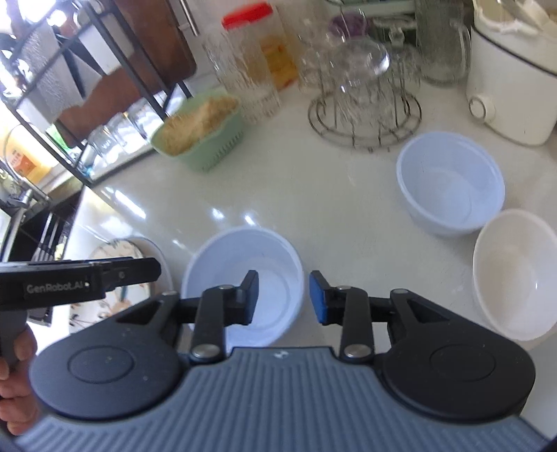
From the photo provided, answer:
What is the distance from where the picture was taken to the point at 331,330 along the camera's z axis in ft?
0.714

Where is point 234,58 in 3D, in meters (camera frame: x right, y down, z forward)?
(-0.067, -0.227, 0.321)

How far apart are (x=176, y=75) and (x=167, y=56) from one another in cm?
4.4

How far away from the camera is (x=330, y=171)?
31.5 centimetres

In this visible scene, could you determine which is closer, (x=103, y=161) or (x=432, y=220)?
(x=432, y=220)

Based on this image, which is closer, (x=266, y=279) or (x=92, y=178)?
(x=266, y=279)

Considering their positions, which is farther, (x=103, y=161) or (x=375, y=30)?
(x=103, y=161)

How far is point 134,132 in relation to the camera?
1.532 feet

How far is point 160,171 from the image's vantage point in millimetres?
426

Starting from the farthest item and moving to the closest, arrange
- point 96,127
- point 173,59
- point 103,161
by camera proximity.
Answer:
point 103,161 → point 96,127 → point 173,59

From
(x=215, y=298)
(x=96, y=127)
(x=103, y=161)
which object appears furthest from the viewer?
(x=103, y=161)

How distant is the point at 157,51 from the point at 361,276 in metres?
0.482

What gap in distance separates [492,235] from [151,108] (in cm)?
56.8

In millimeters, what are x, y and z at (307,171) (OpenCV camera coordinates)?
(35, -55, 326)

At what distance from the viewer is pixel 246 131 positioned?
40.4 centimetres

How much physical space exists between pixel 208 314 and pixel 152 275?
18.5 centimetres

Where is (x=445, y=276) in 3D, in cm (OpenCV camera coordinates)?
(15.6, 5.9, 20.3)

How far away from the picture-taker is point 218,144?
0.339 meters

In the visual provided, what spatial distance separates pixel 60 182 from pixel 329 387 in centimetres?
97.2

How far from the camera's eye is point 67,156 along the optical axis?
1.589ft

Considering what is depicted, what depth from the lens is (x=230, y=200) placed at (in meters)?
0.338

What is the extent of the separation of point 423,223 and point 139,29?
0.526m

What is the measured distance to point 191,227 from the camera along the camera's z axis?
33.5cm
